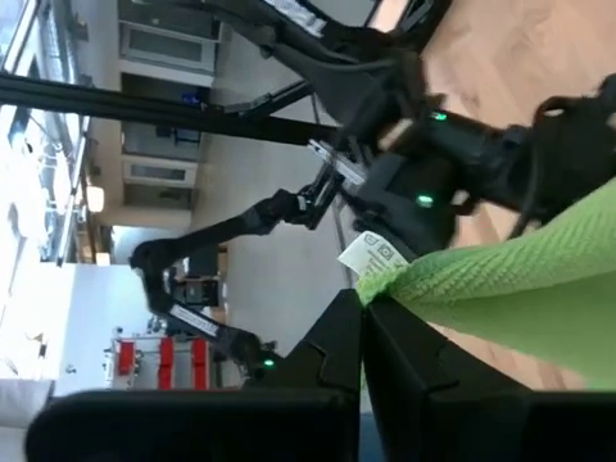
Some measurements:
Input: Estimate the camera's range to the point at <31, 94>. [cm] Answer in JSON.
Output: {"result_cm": 58.5}
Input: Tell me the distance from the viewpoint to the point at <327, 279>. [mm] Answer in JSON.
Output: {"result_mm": 2975}
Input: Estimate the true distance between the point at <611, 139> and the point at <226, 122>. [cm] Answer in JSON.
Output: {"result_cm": 53.8}
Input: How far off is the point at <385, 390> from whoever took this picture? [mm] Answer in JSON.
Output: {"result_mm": 79}
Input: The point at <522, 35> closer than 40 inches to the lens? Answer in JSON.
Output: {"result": true}
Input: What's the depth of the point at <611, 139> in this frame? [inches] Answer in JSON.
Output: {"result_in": 10.5}
